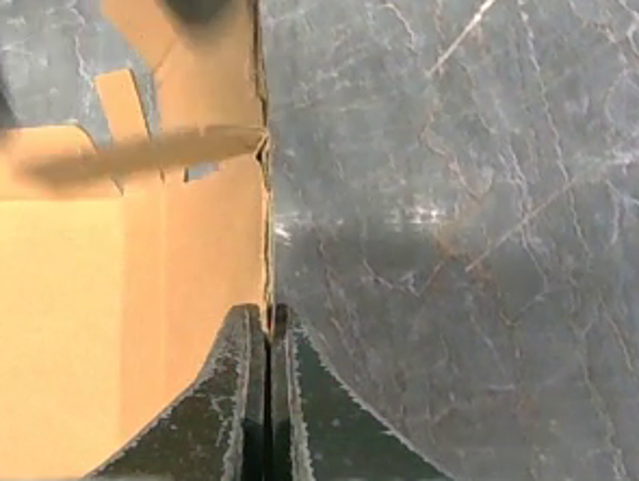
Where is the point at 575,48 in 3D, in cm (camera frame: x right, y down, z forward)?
(11.0, -8.3, 36.8)

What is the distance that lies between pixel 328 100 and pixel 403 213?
6.3 centimetres

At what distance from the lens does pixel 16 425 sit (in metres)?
0.339

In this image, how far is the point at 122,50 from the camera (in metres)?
0.407

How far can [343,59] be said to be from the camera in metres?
0.385

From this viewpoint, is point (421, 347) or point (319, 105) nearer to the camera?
point (421, 347)

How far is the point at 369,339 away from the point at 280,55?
0.138 m

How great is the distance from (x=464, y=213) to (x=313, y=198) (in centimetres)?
6.6

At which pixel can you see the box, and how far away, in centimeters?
[1, 332], 34.5 centimeters

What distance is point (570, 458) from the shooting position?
1.086 ft

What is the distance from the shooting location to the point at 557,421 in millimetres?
335

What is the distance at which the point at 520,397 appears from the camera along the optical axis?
339 millimetres

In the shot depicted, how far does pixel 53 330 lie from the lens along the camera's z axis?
34.0 centimetres

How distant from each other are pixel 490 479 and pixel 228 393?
0.832 ft

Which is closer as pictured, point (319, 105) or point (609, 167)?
point (609, 167)

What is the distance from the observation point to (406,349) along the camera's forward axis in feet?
1.152

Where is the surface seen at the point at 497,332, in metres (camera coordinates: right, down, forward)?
(0.071, 0.037, 0.346)
